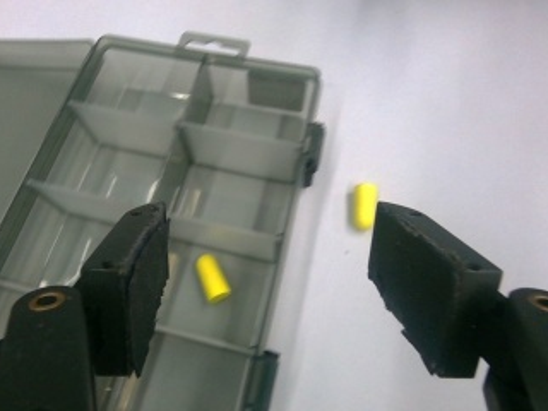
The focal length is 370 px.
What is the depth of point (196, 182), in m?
0.223
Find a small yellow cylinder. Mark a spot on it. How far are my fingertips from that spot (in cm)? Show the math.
Where the fingertips would meet: pixel (269, 230), depth ≈ 11.4 cm
Small yellow cylinder: pixel (216, 288), depth ≈ 18.7 cm
Ahead = object depth - fingertip depth = 18.7 - 11.4 = 7.3 cm
Right of the fingertips ≈ -2.0 cm
Down from the fingertips ≈ 3.4 cm
Distance = √(ahead² + right² + down²) = √(7.3² + (-2.0)² + 3.4²) = 8.3 cm
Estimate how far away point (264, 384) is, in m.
0.153
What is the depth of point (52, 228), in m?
0.215
